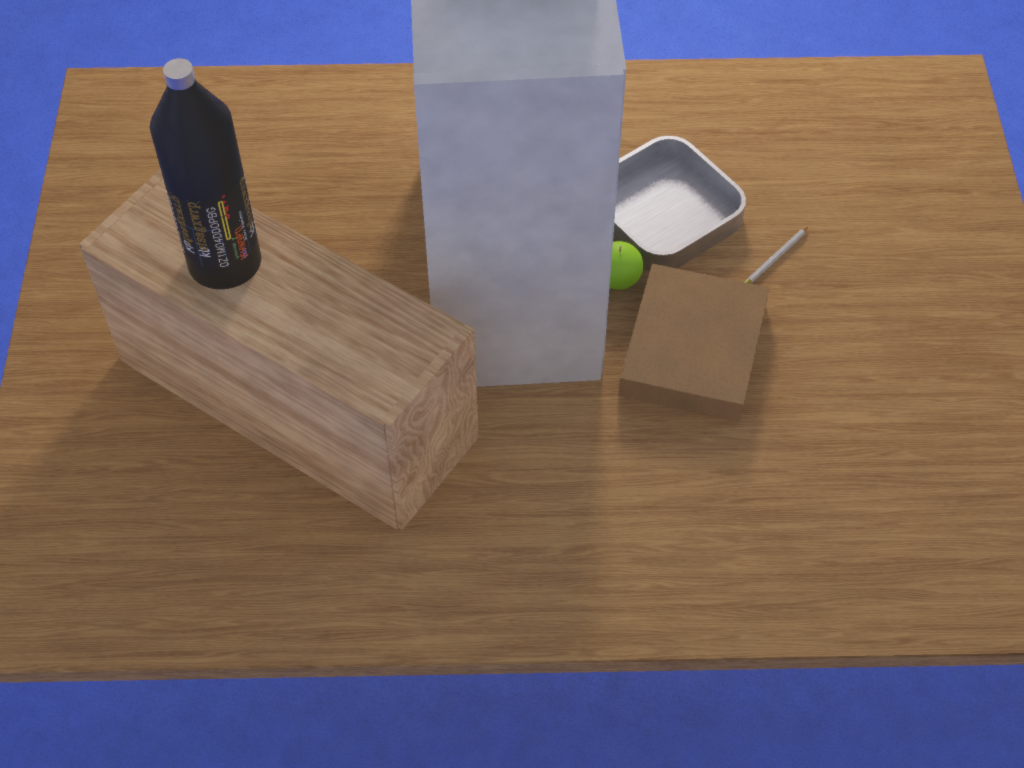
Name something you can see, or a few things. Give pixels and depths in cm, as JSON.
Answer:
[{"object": "box", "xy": [694, 342], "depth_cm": 202.2}, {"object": "pencil", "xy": [776, 256], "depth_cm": 214.6}]

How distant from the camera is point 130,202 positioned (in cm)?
190.9

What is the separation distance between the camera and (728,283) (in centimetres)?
207.8

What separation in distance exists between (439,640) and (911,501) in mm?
612

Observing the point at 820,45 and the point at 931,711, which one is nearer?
the point at 931,711

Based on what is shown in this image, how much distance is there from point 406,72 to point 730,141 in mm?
504

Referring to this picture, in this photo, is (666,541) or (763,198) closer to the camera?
(666,541)

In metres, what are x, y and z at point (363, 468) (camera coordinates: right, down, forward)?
(-0.176, 0.100, 1.837)

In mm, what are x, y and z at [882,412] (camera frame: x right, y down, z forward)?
(479, 37, 2007)

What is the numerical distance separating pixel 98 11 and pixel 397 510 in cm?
195.0

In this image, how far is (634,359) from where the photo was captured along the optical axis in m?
2.006

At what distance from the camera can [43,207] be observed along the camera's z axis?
2.213m

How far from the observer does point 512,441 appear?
1984 millimetres

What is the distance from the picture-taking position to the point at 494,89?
62.83 inches

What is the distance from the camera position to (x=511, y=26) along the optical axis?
64.28 inches

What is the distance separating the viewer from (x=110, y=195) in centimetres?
222.6

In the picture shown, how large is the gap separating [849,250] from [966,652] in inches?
24.12

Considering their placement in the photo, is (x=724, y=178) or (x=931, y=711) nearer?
(x=724, y=178)
